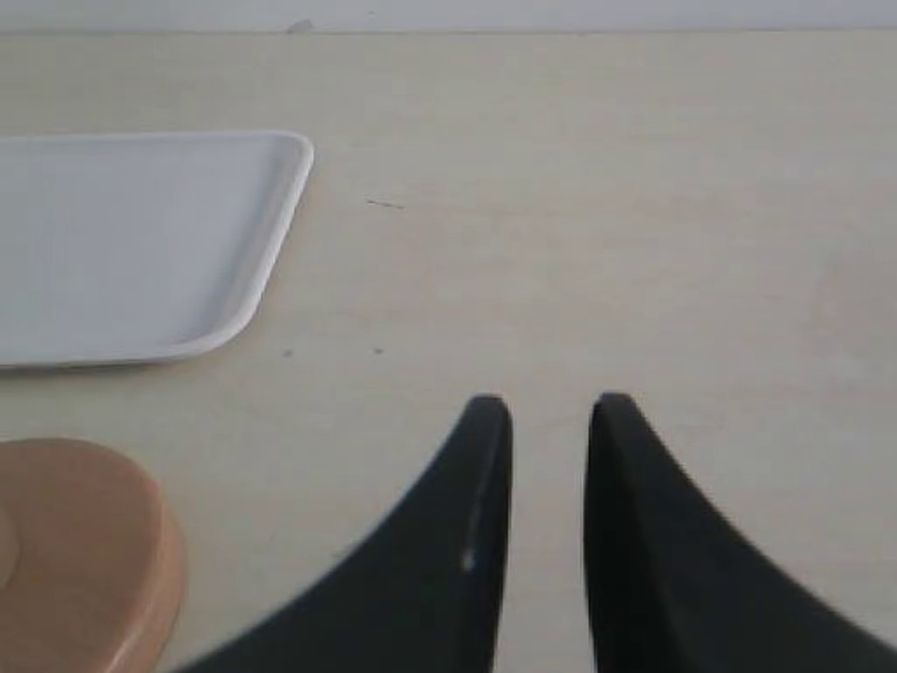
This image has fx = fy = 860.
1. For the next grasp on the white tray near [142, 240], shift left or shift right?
left
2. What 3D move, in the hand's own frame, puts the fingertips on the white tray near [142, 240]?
212 mm to the left, 93 mm down, 323 mm forward
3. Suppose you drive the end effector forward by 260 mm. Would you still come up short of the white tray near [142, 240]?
yes
